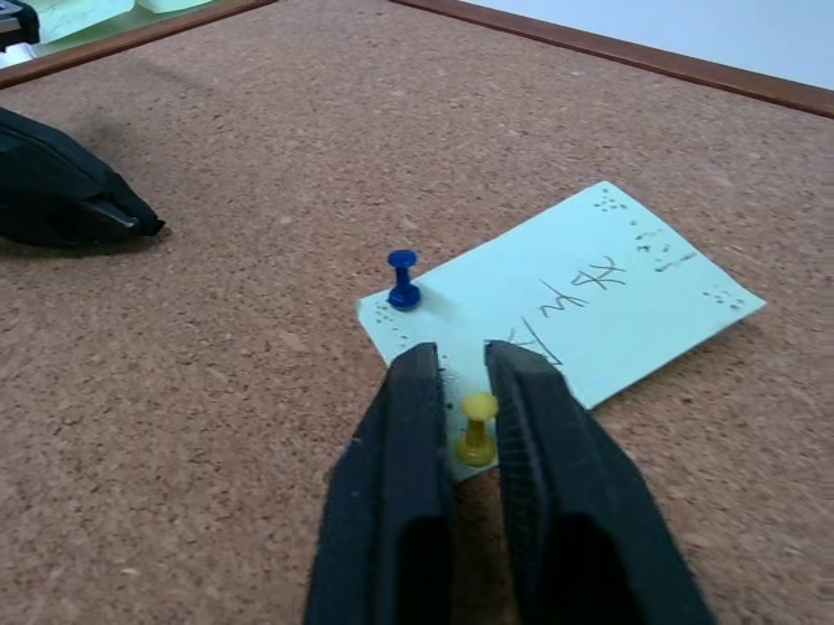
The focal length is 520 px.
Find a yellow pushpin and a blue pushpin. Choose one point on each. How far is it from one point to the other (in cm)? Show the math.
Yellow pushpin: pixel (476, 427), depth ≈ 9.2 cm
Blue pushpin: pixel (403, 280), depth ≈ 11.7 cm
Gap across the image ≈ 3.1 cm
Depth gap = 11.7 - 9.2 = 2.5 cm
Straight-line distance = √(gap across the image² + depth gap²) = √(3.1² + 2.5²) = 4.0 cm
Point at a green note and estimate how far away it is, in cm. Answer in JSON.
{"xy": [575, 306], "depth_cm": 11.7}
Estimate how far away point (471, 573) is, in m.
0.082
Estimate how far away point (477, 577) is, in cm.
8.1
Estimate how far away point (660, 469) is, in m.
0.093
